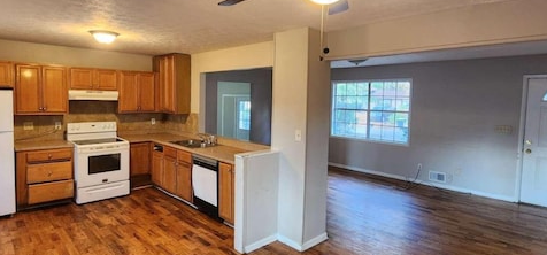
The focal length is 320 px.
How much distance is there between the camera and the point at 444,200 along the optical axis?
16.9 feet

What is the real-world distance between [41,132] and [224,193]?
2997 millimetres

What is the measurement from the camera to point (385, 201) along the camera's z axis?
195 inches

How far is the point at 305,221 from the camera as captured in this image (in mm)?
3341

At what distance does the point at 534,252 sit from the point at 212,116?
213 inches

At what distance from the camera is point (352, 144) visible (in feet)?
23.0

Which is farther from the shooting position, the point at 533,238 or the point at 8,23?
the point at 533,238

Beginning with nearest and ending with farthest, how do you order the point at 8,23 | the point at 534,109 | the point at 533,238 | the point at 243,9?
the point at 243,9
the point at 8,23
the point at 533,238
the point at 534,109

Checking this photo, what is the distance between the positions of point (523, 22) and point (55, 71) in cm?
516

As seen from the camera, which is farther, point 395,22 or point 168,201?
point 168,201

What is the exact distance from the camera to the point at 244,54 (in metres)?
4.31

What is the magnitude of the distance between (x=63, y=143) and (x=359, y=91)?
554cm

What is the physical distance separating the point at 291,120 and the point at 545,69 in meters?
4.11

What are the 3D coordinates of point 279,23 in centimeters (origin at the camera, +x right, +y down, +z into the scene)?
(6, -100, 302)

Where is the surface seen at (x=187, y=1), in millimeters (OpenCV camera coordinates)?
(-649, -951, 2339)

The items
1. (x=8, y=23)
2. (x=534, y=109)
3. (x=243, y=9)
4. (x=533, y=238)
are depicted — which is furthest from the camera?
(x=534, y=109)

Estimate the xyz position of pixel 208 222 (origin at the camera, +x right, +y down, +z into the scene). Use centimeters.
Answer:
(-80, 116, 393)

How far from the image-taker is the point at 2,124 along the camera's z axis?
361 cm

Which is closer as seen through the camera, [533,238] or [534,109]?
[533,238]

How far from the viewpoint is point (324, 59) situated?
10.8 ft

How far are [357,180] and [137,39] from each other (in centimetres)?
448

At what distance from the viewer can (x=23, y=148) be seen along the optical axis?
3852 millimetres

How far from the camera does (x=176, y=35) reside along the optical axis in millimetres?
3584
